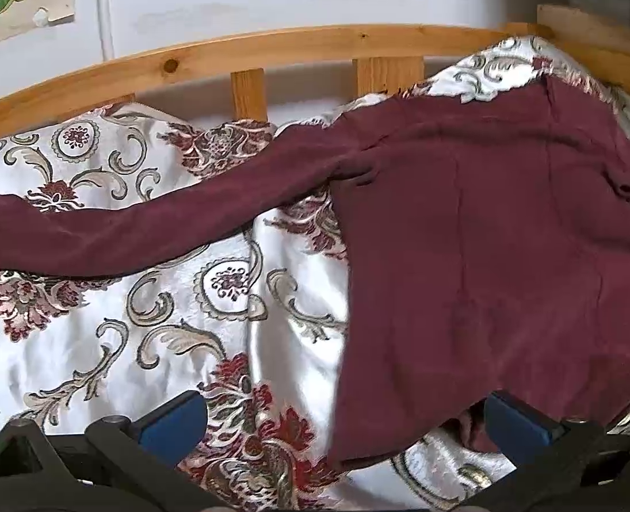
Q: Need depth of the surface at (476, 446) from the camera.
A: 215 millimetres
Q: How far is the surface at (6, 316) located from the surface at (107, 289)?
A: 100 millimetres
Q: Can you measure the surface at (455, 343) to the surface at (609, 201)?
A: 273 millimetres
Q: Now determine: the surface at (264, 141) or the surface at (107, 289), which is farther from the camera?
A: The surface at (264, 141)
